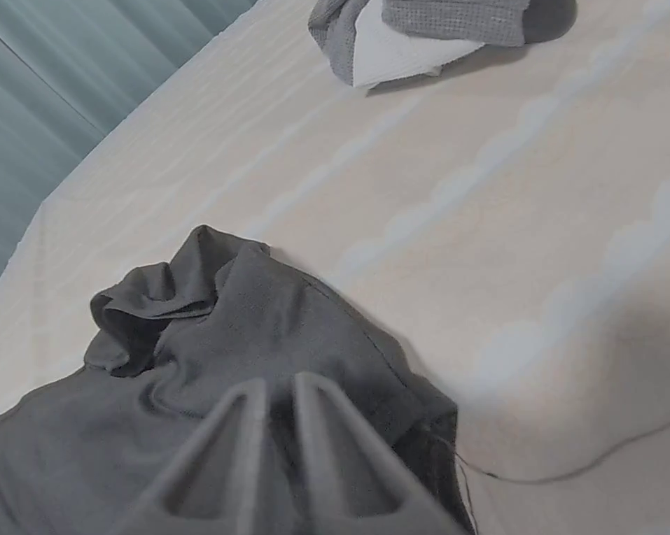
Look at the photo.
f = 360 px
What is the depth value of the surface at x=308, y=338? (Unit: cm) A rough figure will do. Around 14 centimetres.
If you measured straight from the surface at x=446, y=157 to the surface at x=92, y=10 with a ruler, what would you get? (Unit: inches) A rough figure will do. Straight line: 55 inches.
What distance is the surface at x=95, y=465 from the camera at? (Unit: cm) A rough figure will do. Its depth is about 17 centimetres.
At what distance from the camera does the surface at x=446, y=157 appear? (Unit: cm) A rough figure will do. Its depth is about 18 centimetres.
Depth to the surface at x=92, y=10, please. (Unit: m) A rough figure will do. About 0.88 metres.
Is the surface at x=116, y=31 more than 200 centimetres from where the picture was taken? nope
